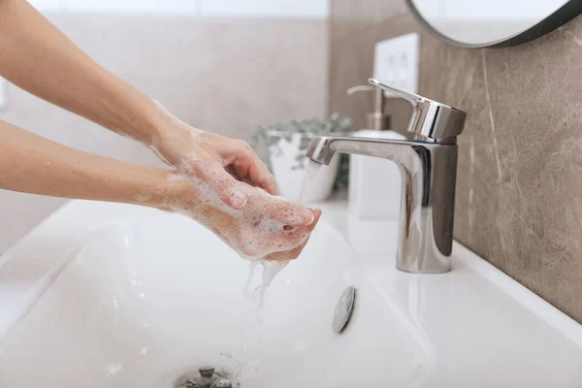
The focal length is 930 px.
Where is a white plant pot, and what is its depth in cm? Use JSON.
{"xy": [298, 174], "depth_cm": 121.1}
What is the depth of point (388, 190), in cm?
108.4
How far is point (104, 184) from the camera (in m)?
0.773
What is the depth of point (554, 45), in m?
0.790
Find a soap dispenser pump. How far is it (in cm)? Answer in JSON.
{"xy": [372, 170], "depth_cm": 107.4}
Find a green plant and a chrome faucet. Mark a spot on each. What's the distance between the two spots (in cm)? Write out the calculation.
Green plant: at (307, 133), depth ≈ 121.2 cm
Chrome faucet: at (416, 177), depth ≈ 87.6 cm
Gap across the image ≈ 11.6 cm
Depth gap = 121.2 - 87.6 = 33.6 cm
Total distance = √(gap across the image² + depth gap²) = √(11.6² + 33.6²) = 35.5 cm
